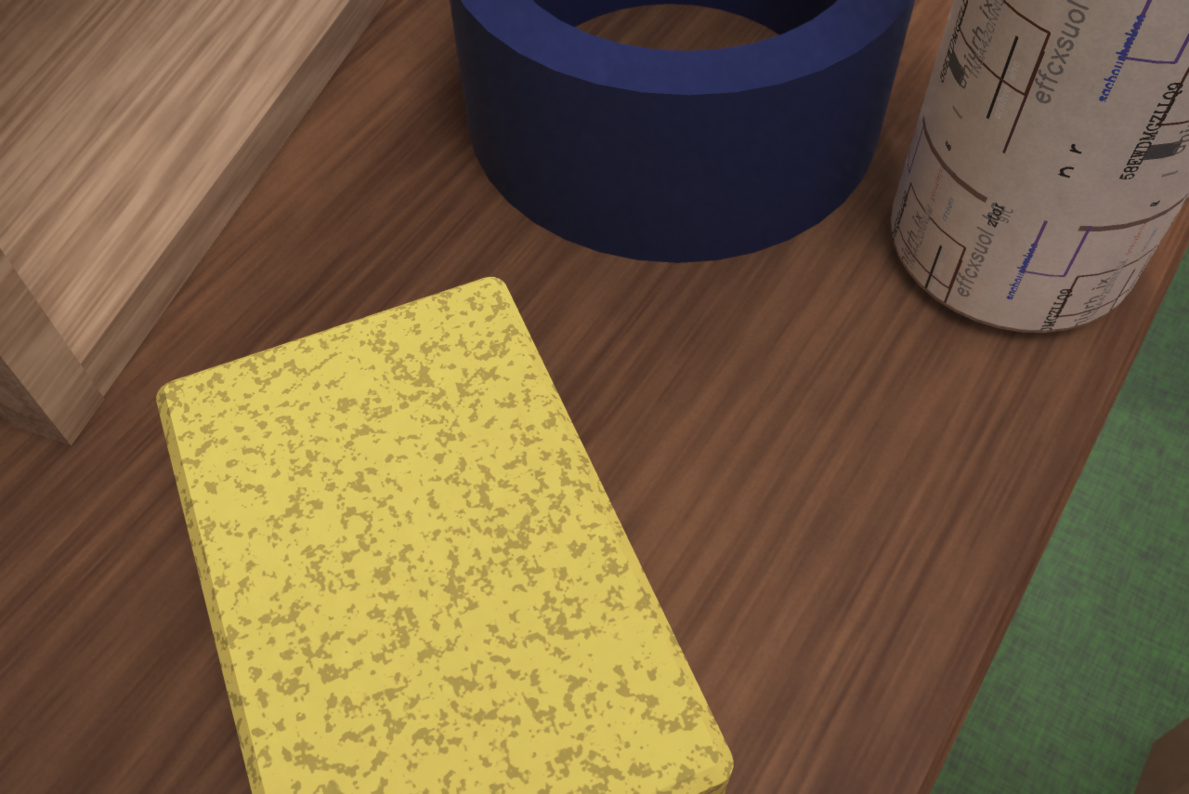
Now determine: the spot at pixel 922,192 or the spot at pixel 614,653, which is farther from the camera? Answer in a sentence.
The spot at pixel 922,192 is further.
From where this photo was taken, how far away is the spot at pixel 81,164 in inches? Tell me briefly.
9.9 inches, roughly.
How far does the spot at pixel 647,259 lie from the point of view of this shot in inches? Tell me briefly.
9.8 inches.
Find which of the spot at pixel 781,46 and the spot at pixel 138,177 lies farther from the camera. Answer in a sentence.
It would be the spot at pixel 138,177.
